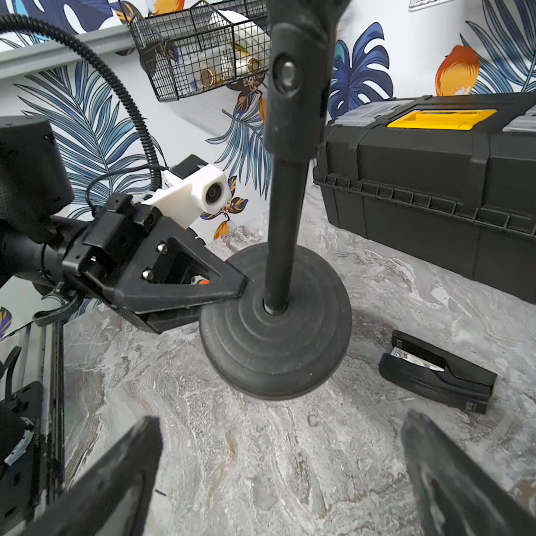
Going 30 cm along the direction the fingers point: short of the black stapler still? (yes/no)
No.
how far left-right is the black stapler relative to the hand
Use a full sentence.
The off-center distance of the black stapler from the gripper centerline is 15.0 cm right.
